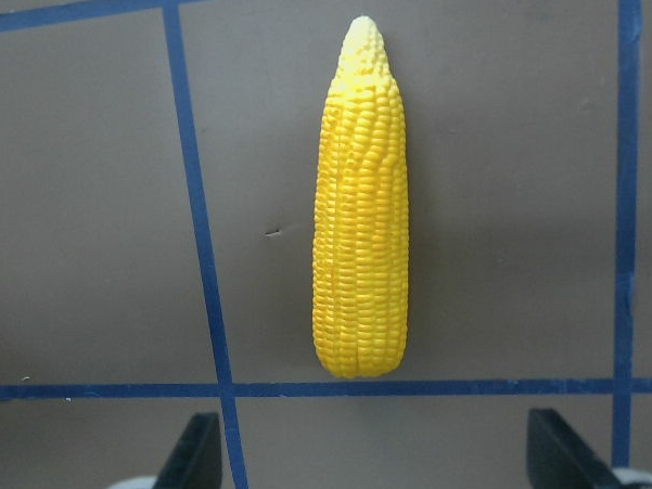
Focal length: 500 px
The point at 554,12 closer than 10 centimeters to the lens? No
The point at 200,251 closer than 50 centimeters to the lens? Yes
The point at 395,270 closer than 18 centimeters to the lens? No
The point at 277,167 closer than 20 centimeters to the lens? No
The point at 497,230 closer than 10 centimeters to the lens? No
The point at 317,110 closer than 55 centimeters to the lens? Yes
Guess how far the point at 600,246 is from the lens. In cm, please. 27 centimeters
